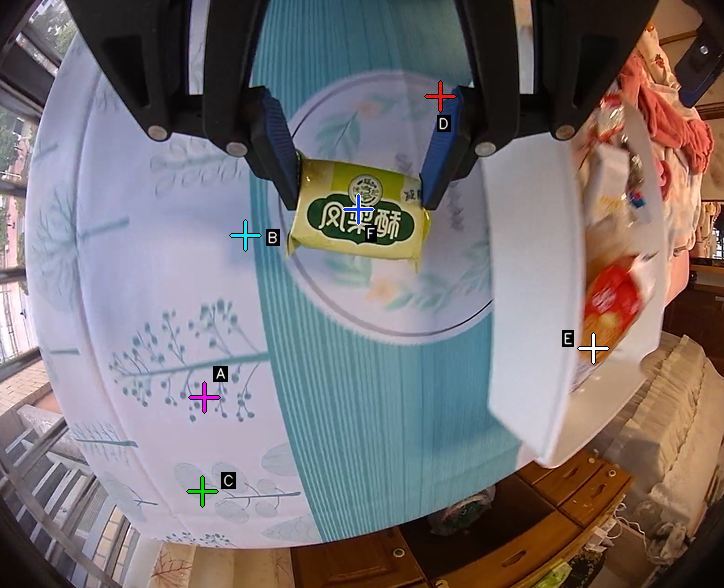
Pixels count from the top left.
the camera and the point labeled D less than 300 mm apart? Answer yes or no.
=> Yes
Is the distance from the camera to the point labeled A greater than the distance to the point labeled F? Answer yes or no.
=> Yes
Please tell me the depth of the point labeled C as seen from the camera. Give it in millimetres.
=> 155 mm
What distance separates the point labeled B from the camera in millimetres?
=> 148 mm
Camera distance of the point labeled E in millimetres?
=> 139 mm
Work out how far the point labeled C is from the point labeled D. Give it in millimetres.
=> 358 mm
